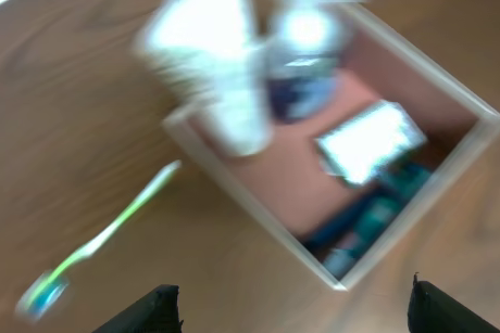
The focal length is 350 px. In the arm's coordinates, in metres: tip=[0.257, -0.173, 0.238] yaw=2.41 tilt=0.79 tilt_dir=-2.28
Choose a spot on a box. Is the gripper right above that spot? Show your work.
Box: pixel (277, 181)
Where the gripper would land: (288, 300)
Gap right in the picture ~ -0.014 m
Gap up in the picture ~ 0.115 m
Picture right, in the arm's axes = (cos(yaw), sin(yaw)) = (cos(2.41), sin(2.41)) = (-0.744, 0.668)
Picture up, in the arm's axes = (-sin(yaw), cos(yaw)) = (-0.668, -0.744)
Move = gap right * picture right + gap up * picture up = -0.014 * (-0.744, 0.668) + 0.115 * (-0.668, -0.744) = (-0.066, -0.095) m
Goal = tip + move = (0.257, -0.173) + (-0.066, -0.095) = (0.191, -0.268) m
Length of the move = sqrt((-0.066)**2 + (-0.095)**2) = 0.116 m
Lined up (within 0.02 m)? 0.116 >= 0.02, so no
